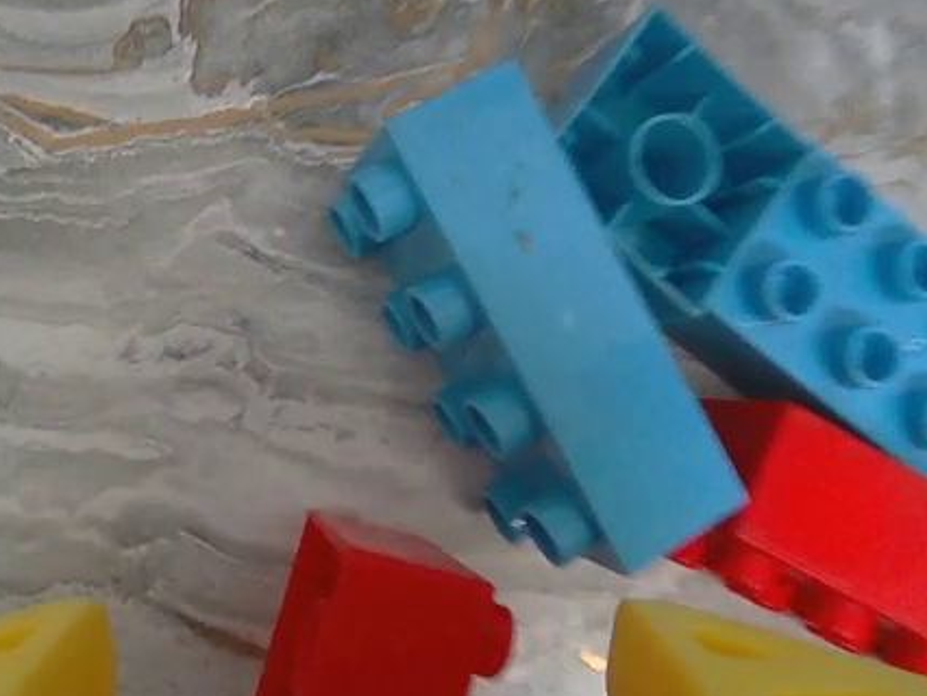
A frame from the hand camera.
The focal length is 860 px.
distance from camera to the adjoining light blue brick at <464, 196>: 0.10 meters.
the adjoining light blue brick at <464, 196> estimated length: 0.06 meters.
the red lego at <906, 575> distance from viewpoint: 0.11 meters.
